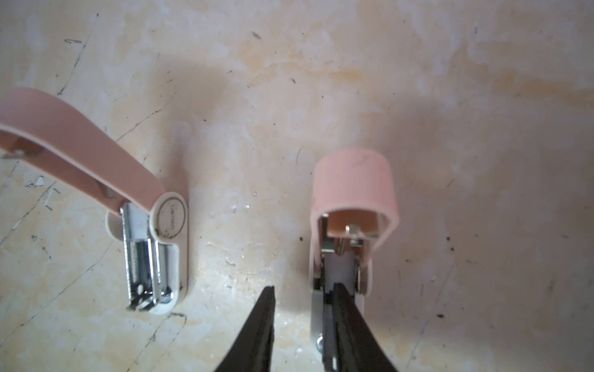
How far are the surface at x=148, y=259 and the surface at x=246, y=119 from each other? ~9.0 cm
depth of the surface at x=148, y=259 ~11.2 cm
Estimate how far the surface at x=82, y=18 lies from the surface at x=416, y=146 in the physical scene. ~22.2 cm
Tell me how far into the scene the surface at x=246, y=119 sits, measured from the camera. ~12.2 cm
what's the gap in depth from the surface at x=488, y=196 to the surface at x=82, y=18 ~2.9 cm
